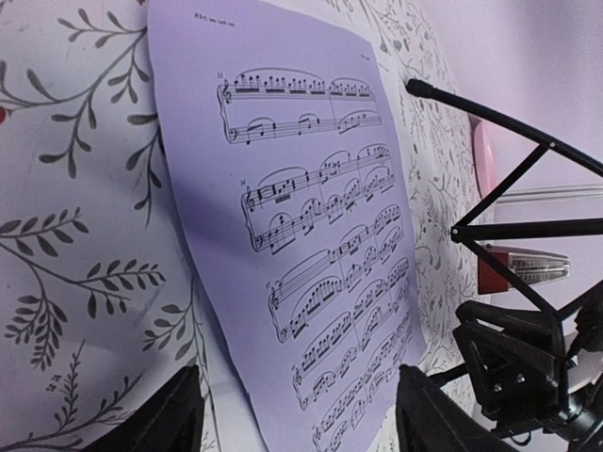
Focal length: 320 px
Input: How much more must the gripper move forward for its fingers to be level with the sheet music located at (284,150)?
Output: About 91 millimeters.
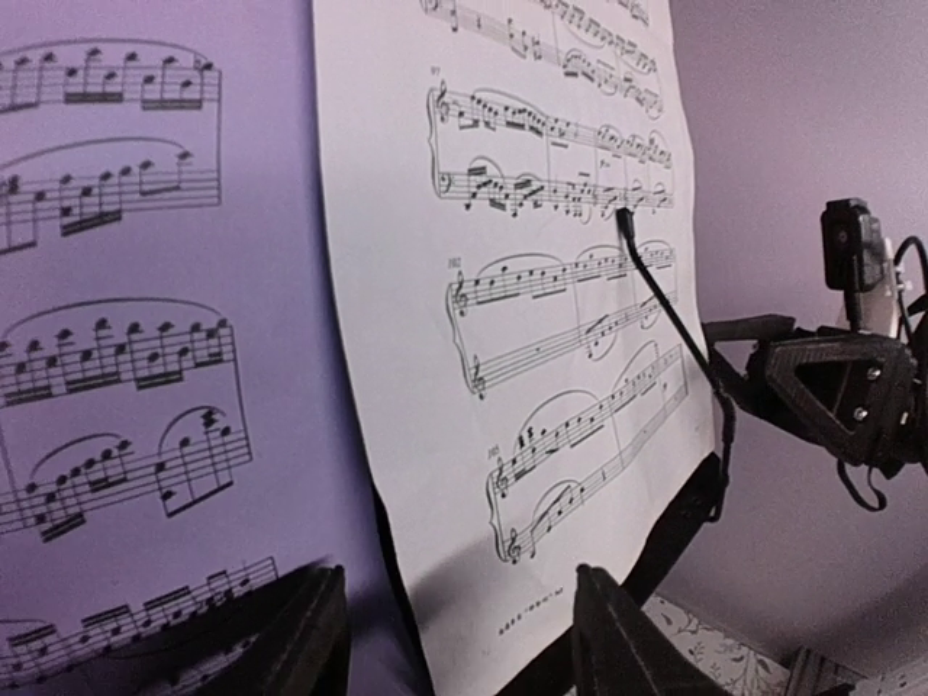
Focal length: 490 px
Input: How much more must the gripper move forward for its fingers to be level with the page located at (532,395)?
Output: About 53 millimeters.
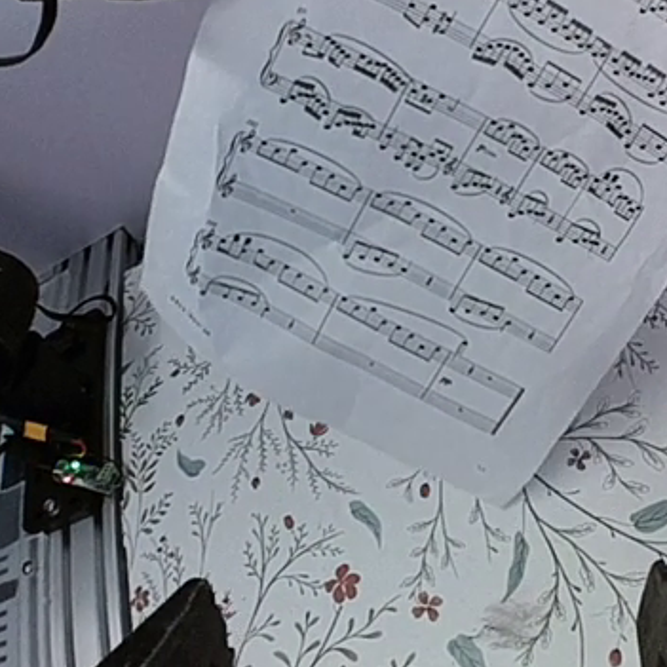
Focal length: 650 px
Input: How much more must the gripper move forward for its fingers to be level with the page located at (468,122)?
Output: About 161 millimeters.
